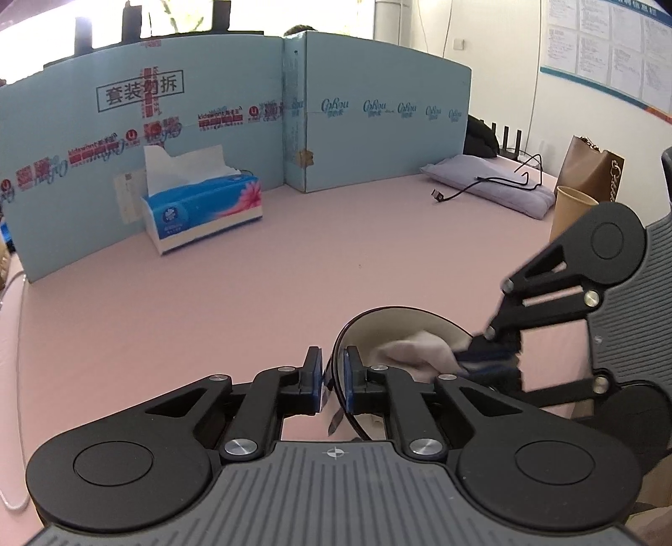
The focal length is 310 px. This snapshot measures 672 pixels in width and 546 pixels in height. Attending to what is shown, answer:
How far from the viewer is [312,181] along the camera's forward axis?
51.5 cm

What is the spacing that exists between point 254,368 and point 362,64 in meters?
0.498

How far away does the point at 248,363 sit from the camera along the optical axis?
0.226 m

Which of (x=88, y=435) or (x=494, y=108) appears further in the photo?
(x=494, y=108)

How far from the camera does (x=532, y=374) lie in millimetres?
219

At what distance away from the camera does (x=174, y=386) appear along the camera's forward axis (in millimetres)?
202

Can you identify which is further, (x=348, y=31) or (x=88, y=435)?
(x=348, y=31)

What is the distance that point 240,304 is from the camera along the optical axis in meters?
0.282

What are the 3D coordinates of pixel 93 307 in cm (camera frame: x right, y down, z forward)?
(-25.8, 2.7, 26.2)

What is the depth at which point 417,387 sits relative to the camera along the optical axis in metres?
0.097

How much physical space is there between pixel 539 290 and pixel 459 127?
68.6 centimetres

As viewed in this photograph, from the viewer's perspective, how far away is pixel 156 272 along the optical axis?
0.318m

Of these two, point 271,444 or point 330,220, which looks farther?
point 330,220

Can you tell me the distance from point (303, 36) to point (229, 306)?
0.404 meters

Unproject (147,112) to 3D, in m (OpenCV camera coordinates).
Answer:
(-0.257, -0.231, 0.326)

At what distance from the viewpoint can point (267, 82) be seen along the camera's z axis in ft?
1.405

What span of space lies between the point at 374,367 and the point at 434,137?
656mm

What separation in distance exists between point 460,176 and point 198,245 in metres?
0.503

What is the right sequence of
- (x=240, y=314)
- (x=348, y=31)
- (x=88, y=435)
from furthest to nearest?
(x=348, y=31) → (x=240, y=314) → (x=88, y=435)

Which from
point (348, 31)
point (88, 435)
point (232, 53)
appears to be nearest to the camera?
point (88, 435)

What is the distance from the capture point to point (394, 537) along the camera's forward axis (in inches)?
1.31

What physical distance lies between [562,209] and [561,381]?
0.965ft

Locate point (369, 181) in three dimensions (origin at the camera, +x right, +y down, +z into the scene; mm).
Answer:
(67, -195, 586)
